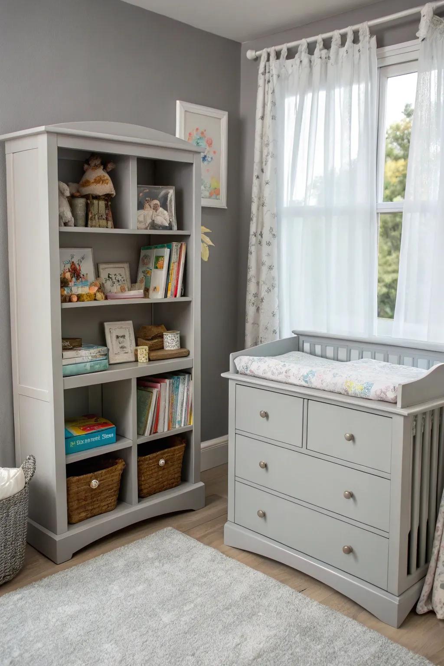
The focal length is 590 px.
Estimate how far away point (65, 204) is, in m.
2.393
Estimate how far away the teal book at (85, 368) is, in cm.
246.1
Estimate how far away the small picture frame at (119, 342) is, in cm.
273.0
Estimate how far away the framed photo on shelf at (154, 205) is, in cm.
274.2
